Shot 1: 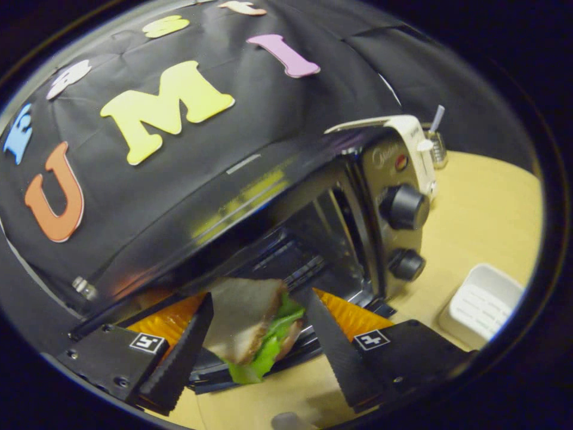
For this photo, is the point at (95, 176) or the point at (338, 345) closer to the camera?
The point at (338, 345).
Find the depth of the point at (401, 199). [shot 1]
11.2 centimeters.
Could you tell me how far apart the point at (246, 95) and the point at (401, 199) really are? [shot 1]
54.4 centimeters.
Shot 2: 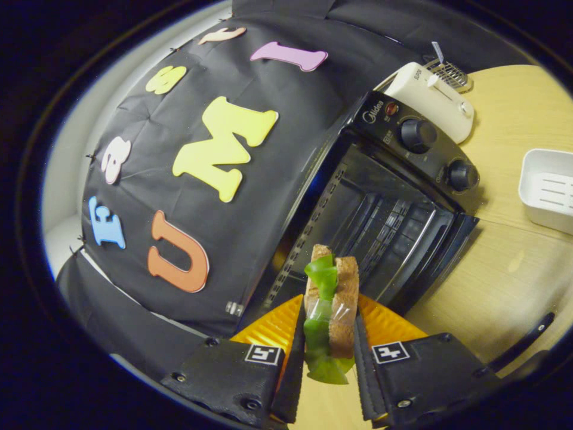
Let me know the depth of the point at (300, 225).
14.3 centimeters.
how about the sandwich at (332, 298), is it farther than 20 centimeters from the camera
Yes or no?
No.
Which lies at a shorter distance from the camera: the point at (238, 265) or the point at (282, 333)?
The point at (282, 333).
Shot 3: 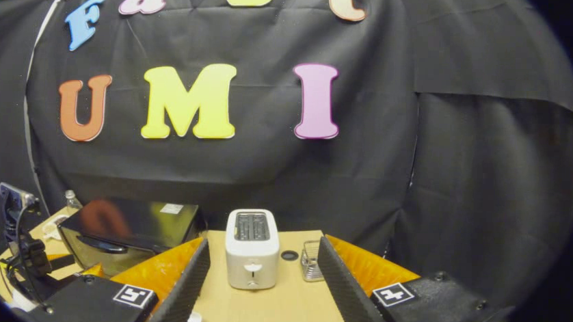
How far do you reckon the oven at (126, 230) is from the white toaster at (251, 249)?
27.7 centimeters.
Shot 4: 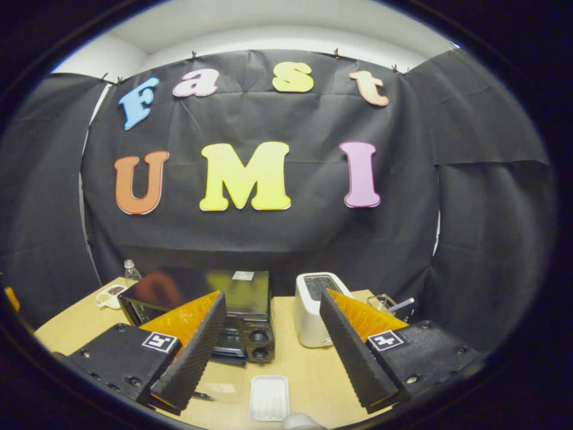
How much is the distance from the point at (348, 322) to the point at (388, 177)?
80.0 centimeters.
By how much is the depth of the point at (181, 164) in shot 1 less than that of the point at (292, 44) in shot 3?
25.7 centimeters.
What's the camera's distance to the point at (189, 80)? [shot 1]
37.6 centimeters.
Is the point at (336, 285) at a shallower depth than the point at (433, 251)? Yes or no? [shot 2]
Yes.
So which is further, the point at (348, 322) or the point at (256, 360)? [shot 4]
The point at (256, 360).
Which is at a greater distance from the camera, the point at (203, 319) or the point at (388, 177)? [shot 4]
The point at (388, 177).
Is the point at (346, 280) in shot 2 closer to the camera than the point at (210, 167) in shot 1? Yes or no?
Yes.
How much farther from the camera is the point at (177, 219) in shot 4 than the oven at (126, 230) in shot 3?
33.1 centimeters.
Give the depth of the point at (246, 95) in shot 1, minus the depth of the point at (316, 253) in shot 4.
-28.8 centimeters.
